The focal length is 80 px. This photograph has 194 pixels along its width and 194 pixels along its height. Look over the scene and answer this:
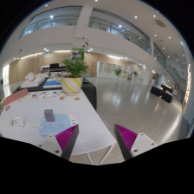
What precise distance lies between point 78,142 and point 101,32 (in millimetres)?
4326

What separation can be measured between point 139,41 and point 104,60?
3343 mm

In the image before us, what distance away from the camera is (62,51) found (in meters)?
4.048

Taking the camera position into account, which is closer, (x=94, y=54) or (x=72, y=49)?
(x=72, y=49)

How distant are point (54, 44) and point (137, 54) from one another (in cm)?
511.3

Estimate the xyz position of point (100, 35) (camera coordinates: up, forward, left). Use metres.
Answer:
(3.127, 2.870, -0.149)

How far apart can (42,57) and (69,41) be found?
270.7cm

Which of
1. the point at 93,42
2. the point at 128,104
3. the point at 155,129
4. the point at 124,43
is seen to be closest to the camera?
the point at 155,129

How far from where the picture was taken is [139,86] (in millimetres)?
5247

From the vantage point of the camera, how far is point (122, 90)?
3660 mm

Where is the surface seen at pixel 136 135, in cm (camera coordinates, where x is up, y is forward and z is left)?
(-6.1, 9.5, -6.1)

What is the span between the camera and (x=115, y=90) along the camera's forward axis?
3.488 m

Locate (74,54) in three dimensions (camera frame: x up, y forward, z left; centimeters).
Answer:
(194.7, 296.4, 101.4)

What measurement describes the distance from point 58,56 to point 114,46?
365.8cm

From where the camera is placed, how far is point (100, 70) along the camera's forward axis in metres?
5.513

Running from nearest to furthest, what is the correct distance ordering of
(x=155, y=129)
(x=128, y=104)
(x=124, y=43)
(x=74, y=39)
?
(x=155, y=129) < (x=128, y=104) < (x=74, y=39) < (x=124, y=43)

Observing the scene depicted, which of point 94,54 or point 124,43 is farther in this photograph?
point 94,54

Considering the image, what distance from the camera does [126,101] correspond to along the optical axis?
2.505m

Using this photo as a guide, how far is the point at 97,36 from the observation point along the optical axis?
288.8cm

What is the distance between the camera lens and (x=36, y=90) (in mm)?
658

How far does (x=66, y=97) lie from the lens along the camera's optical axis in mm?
553

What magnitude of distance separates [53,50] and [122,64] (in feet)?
18.192
